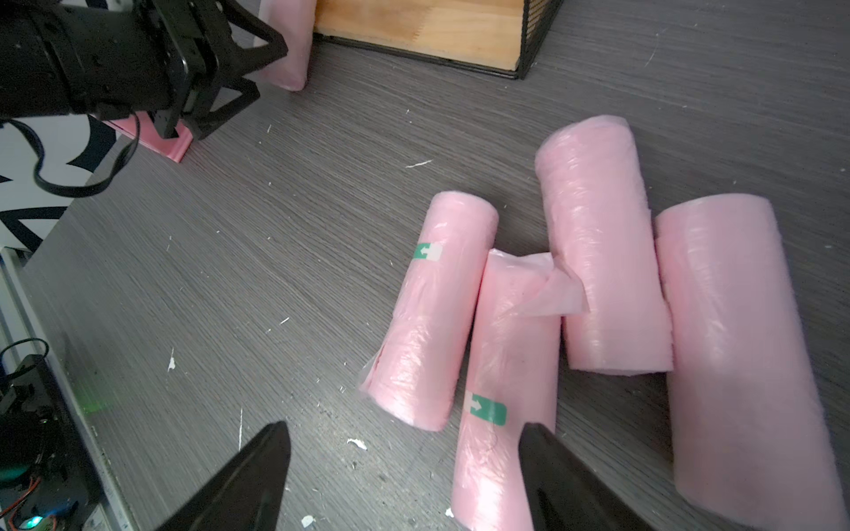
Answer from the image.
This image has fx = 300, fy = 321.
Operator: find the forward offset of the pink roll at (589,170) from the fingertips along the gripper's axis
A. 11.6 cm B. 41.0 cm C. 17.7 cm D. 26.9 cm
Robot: A
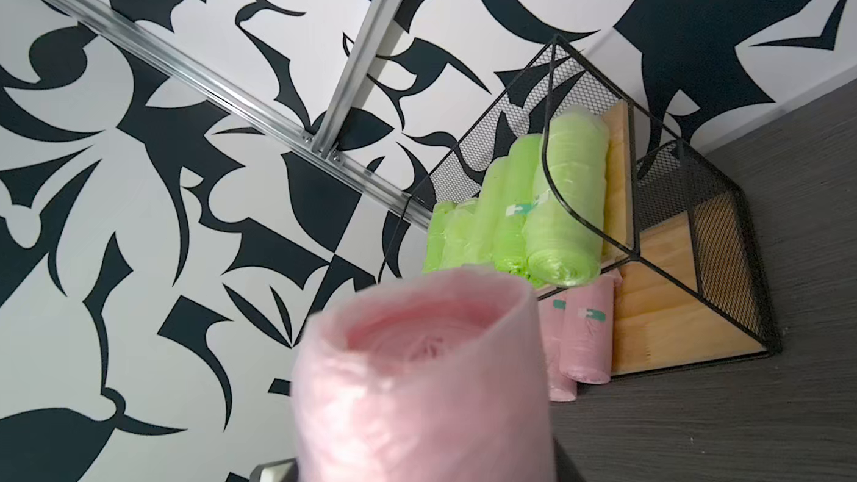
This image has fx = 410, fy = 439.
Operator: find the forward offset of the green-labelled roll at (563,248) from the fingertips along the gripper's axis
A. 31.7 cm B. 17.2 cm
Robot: B
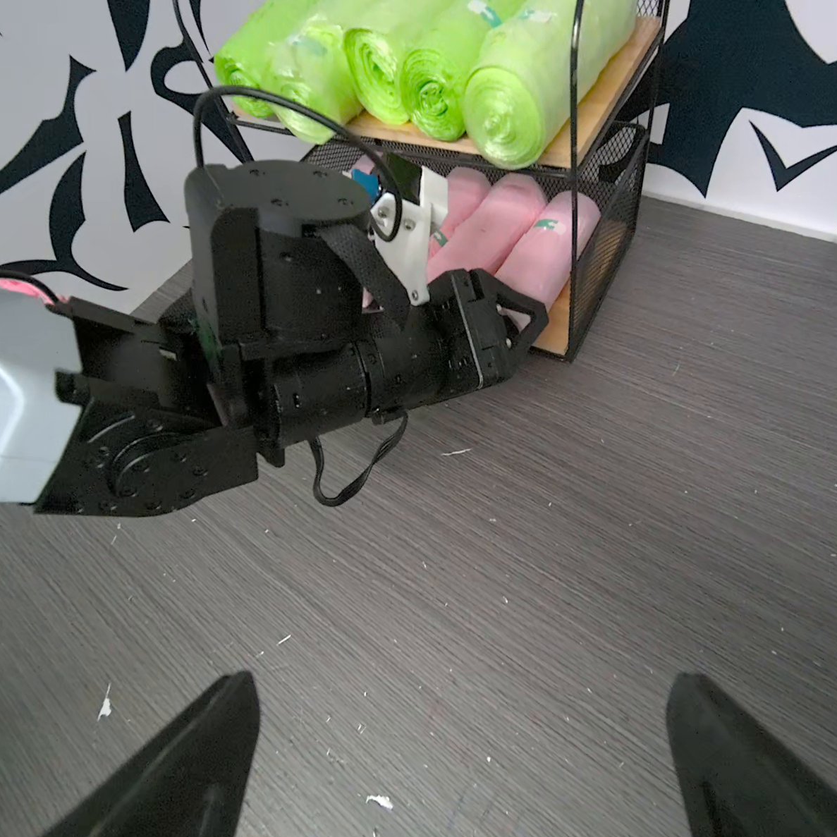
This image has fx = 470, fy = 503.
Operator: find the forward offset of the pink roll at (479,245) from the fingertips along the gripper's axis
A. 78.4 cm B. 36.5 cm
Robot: B
